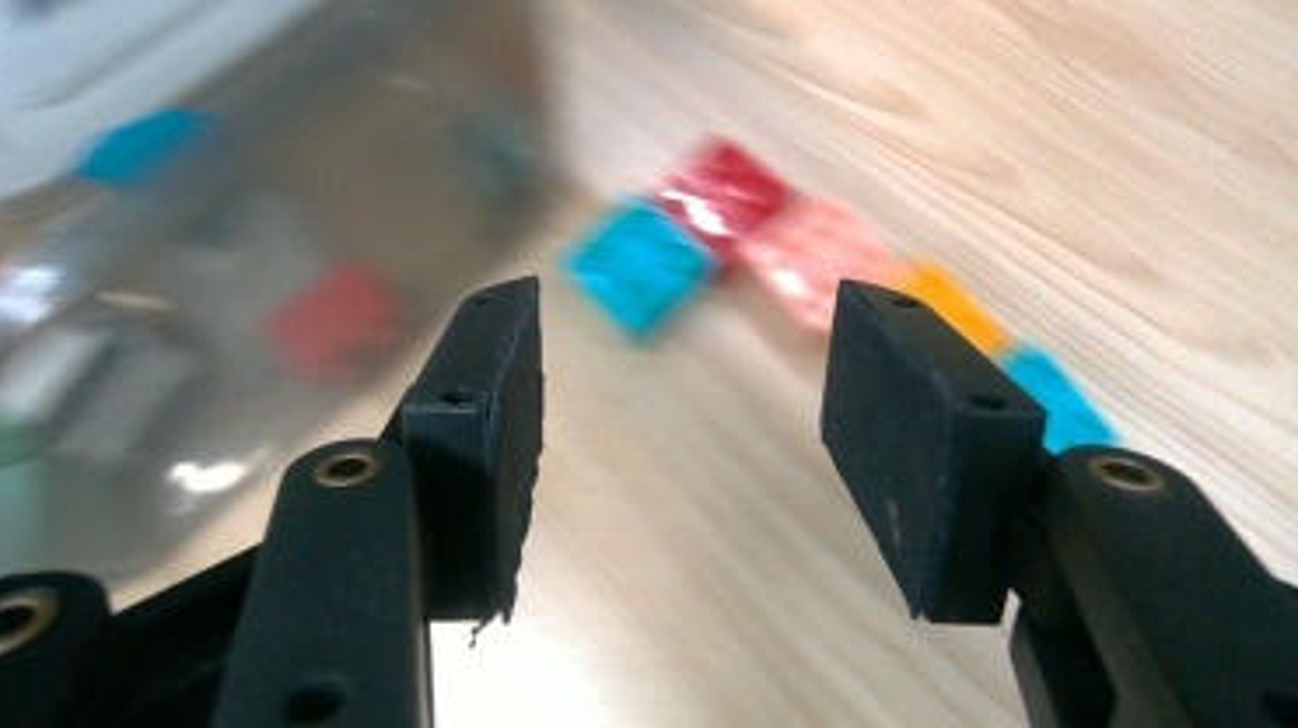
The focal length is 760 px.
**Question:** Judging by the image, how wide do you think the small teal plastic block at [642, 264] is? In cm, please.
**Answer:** Approximately 3.4 centimeters

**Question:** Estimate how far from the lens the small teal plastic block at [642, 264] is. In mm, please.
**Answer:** Approximately 218 millimeters

